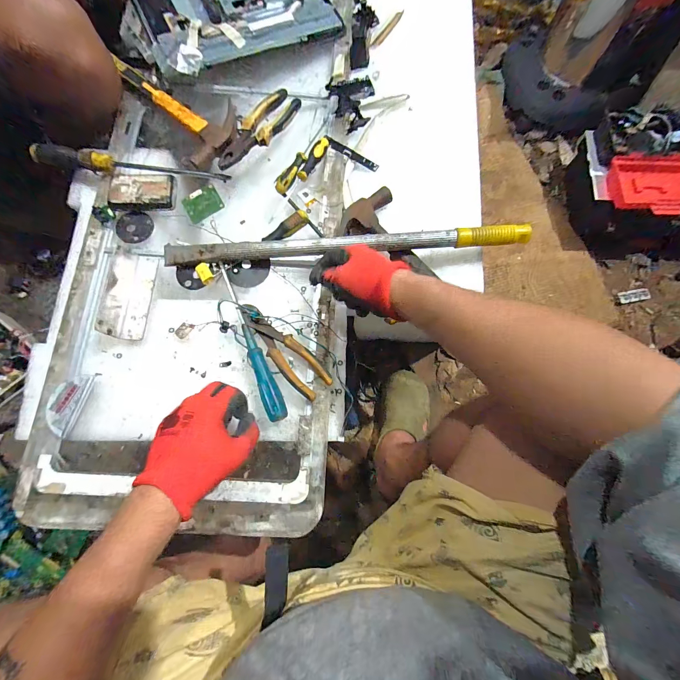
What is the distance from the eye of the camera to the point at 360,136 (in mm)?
562

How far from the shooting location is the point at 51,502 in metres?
0.40

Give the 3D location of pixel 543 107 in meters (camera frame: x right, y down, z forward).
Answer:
(0.609, -0.696, 0.924)

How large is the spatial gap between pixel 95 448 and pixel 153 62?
633 millimetres

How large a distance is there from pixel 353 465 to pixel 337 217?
1.632ft

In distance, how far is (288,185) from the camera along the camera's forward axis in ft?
1.64

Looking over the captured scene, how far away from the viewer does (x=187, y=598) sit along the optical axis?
373 mm

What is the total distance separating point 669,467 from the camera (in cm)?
16.5

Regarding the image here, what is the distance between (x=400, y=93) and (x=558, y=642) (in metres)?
0.79

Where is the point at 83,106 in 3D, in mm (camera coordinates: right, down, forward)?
(-397, -363, 480)

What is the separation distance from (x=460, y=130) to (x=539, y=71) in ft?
2.21

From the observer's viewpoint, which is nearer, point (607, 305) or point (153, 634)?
point (153, 634)

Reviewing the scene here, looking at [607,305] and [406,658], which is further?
[607,305]

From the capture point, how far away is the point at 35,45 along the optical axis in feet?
1.37

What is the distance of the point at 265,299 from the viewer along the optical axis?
477 millimetres

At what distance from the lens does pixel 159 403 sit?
0.43 metres

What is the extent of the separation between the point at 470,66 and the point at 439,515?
752 millimetres

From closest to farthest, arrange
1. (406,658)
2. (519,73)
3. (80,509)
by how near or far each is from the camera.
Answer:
1. (406,658)
2. (80,509)
3. (519,73)

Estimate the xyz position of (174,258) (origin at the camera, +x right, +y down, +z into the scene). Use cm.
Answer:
(-24.9, -12.3, 46.4)

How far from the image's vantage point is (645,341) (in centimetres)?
80.9

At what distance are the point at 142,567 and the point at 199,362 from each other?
24.8 cm

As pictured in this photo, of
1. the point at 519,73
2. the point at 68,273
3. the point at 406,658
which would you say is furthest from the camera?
the point at 519,73

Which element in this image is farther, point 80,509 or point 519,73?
point 519,73
